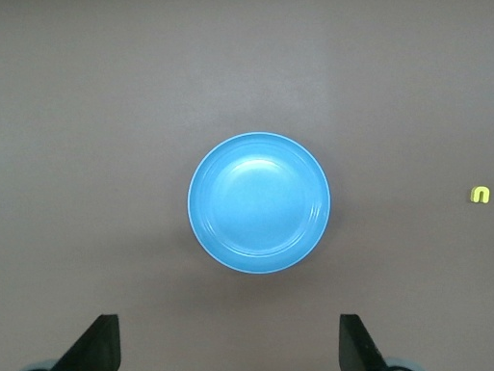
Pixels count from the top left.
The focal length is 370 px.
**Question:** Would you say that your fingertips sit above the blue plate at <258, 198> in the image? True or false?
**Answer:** False.

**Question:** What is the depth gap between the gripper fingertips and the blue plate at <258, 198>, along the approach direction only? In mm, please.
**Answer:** 374

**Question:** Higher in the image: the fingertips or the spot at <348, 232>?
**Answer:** The spot at <348, 232>.

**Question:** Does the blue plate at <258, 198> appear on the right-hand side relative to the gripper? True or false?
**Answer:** True.

